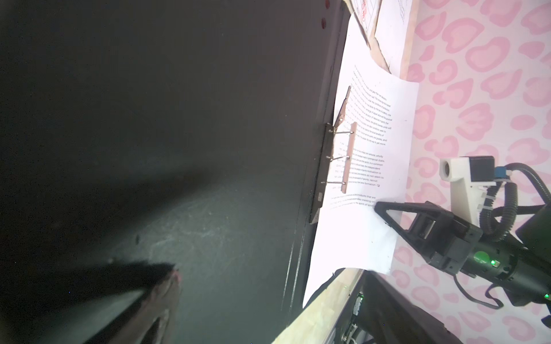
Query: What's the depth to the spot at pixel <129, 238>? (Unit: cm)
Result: 6.6 cm
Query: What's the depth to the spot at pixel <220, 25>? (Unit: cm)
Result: 7.9 cm
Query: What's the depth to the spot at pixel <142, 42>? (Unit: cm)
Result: 6.1 cm
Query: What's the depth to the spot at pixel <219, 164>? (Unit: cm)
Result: 8.9 cm
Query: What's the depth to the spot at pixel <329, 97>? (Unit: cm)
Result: 16.1 cm
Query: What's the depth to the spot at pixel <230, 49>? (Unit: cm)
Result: 8.4 cm
